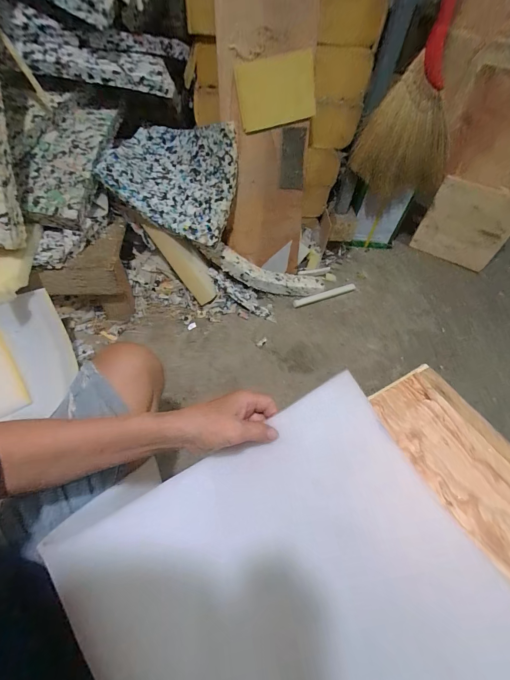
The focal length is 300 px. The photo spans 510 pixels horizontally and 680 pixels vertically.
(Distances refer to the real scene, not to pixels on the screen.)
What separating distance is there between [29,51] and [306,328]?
953 millimetres

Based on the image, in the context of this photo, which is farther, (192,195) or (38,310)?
(192,195)

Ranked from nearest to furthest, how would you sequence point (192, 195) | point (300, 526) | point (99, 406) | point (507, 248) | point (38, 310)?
point (300, 526)
point (99, 406)
point (38, 310)
point (192, 195)
point (507, 248)

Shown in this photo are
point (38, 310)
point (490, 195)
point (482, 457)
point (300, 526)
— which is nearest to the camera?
point (300, 526)

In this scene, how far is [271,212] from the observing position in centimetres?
101.6

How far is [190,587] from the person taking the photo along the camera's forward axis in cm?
34.8

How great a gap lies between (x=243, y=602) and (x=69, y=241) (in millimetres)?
834

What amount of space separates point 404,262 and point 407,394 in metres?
0.998

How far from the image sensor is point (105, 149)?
825 mm

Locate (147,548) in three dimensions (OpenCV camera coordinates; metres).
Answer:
(-0.126, 0.245, 0.356)

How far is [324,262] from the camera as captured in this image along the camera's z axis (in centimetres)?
120.0

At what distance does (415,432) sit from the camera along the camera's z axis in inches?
19.38

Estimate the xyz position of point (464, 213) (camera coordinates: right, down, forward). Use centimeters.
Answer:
(80.7, -48.4, 116.0)

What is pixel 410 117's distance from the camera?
2.955 feet

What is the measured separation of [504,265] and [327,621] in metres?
1.445

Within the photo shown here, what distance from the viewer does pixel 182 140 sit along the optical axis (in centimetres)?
91.6

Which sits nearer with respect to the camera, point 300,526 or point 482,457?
point 300,526

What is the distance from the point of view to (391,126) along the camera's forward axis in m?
0.913

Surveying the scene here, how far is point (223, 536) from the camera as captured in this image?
0.372m

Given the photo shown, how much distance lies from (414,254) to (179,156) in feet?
3.482

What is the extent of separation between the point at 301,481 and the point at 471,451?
0.299 m

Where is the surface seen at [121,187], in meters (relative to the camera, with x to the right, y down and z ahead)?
(-0.351, -0.401, 0.794)

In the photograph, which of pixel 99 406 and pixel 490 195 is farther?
pixel 490 195
